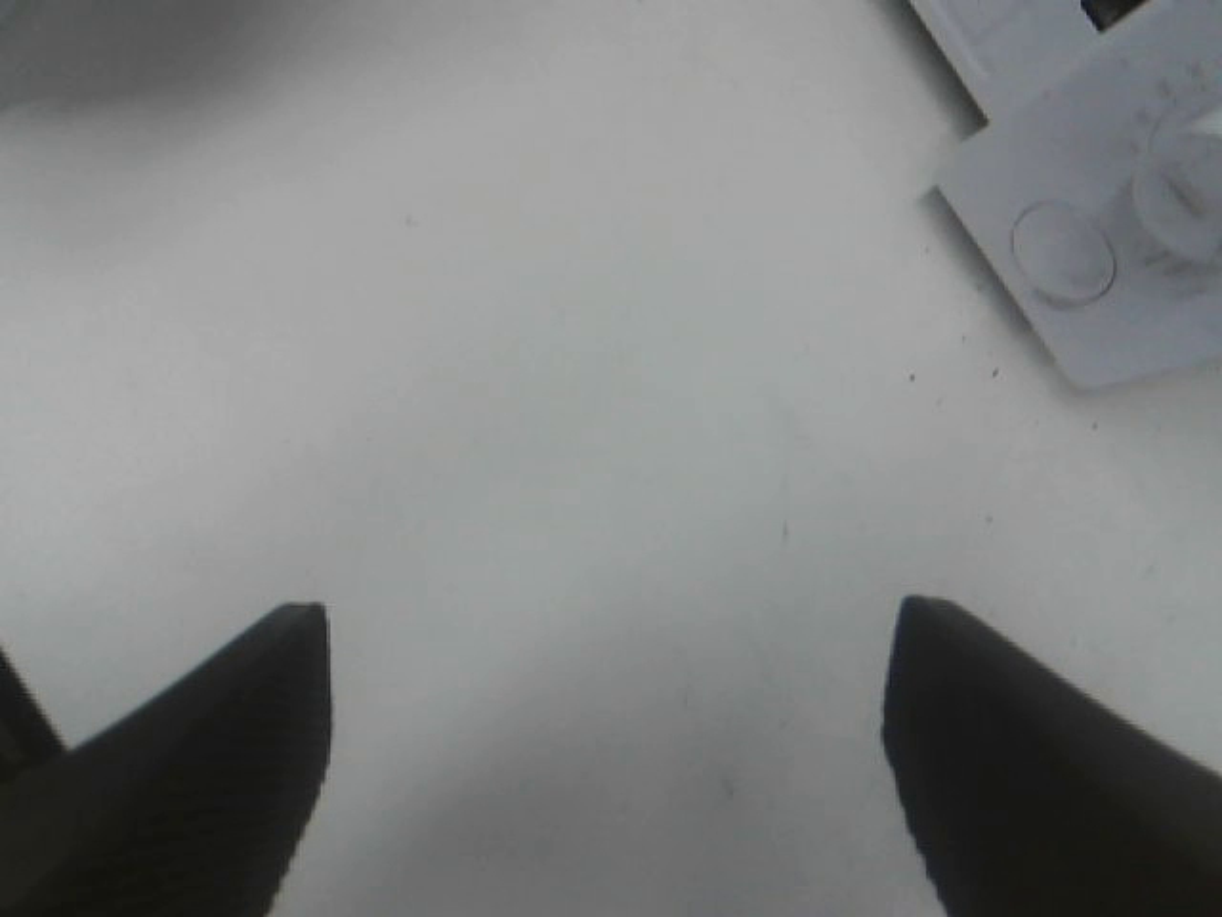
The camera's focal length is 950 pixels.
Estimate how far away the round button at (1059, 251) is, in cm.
29.7
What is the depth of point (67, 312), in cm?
26.9
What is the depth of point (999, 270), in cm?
32.6
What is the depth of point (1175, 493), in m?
0.36
